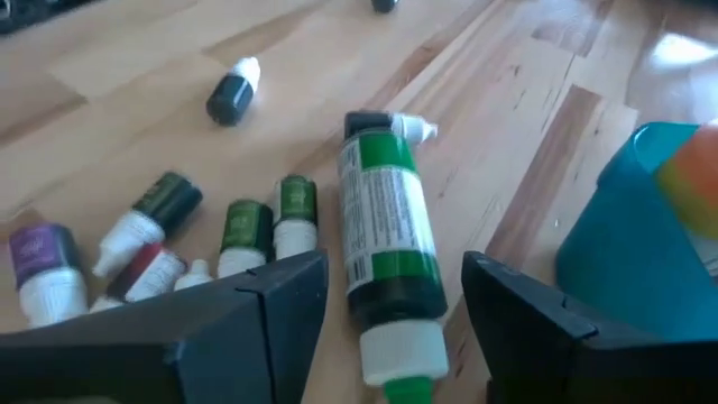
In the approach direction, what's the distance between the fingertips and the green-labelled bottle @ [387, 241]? Approximately 1.6cm
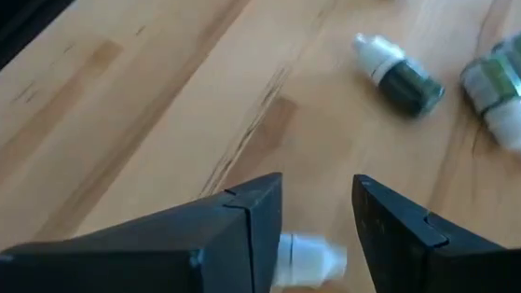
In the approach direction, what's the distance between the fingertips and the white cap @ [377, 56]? Approximately 4.7cm
